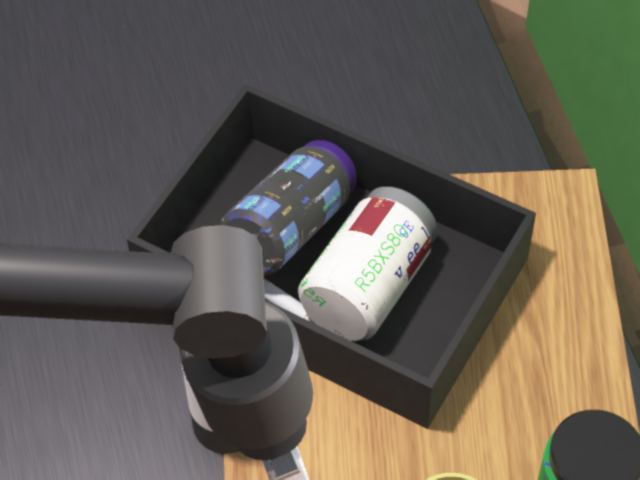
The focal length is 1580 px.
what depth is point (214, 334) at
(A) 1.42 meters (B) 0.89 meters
B
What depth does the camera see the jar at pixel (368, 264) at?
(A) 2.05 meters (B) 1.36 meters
B
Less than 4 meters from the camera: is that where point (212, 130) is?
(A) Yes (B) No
A
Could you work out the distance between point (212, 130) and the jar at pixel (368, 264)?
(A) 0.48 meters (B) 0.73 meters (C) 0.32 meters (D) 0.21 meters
D
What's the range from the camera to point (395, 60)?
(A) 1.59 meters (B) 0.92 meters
A
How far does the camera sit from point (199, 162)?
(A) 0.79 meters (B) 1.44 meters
B
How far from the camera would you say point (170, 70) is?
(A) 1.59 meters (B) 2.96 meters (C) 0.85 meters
A
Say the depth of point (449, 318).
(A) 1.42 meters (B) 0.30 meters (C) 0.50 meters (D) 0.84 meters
A
